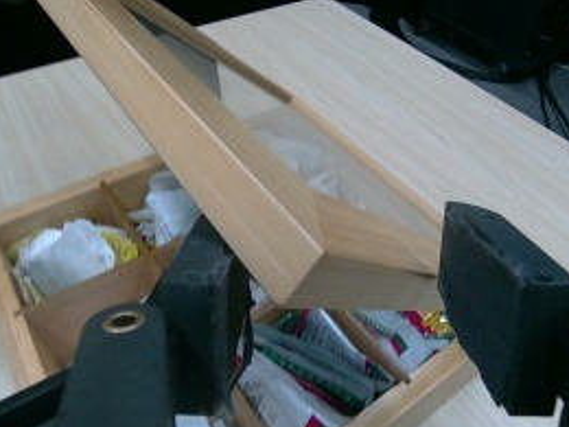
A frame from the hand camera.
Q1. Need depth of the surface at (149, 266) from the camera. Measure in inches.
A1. Around 11 inches.

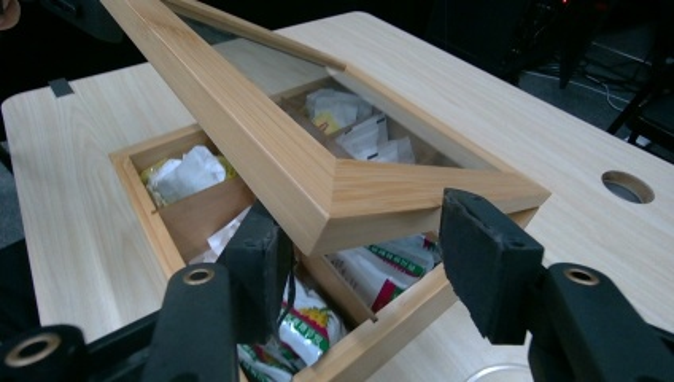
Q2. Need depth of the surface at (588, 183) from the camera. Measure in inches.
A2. Around 15 inches.

